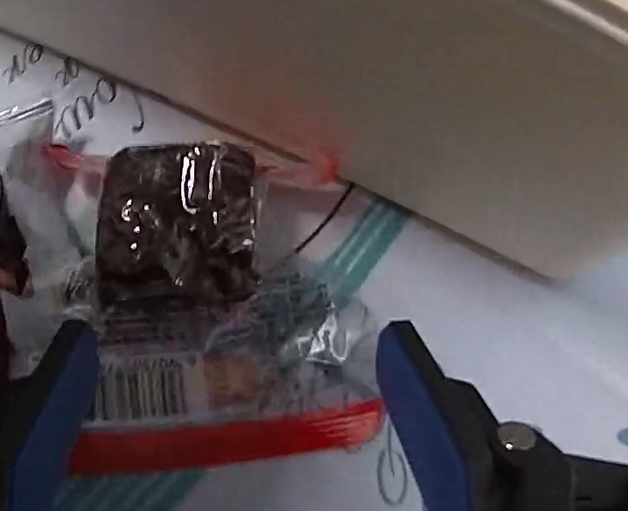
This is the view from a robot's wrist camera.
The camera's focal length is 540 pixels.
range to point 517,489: 7 cm.
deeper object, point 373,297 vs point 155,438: Point 373,297.
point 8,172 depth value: 12 cm.
